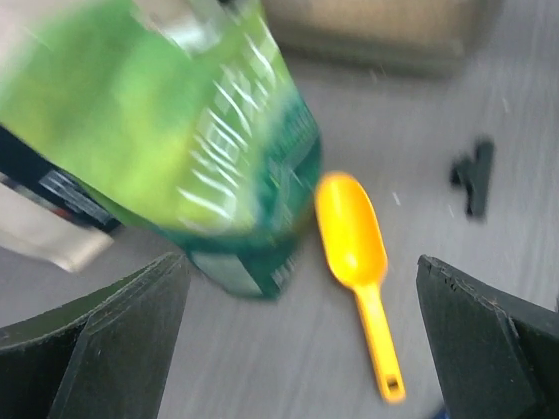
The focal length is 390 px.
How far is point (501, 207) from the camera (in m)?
0.447
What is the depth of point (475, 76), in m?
0.506
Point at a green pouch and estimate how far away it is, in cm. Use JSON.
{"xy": [186, 128], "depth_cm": 27.2}
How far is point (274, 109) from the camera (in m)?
0.337
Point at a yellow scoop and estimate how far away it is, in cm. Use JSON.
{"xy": [351, 234], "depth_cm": 40.2}
